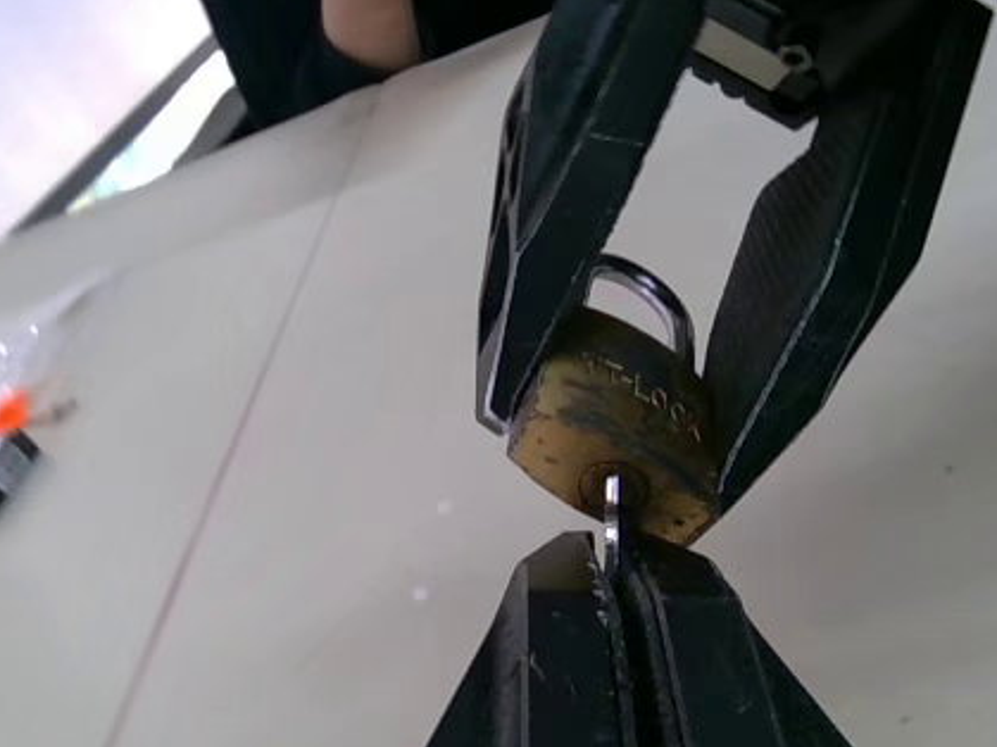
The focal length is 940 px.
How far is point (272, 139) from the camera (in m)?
0.718
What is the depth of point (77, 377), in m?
0.504
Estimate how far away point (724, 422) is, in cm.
11.0
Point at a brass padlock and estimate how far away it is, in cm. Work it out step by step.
Pixel: (617, 403)
Edges: (551, 356), (712, 444)
Size in the image = √((712 − 551)² + (444 − 356)²) = 183 px
Actual size ≈ 2.1 cm
Distance from the camera = focal length × actual size ÷ size in the image = 940 × 2.1 ÷ 183 = 10.8 cm
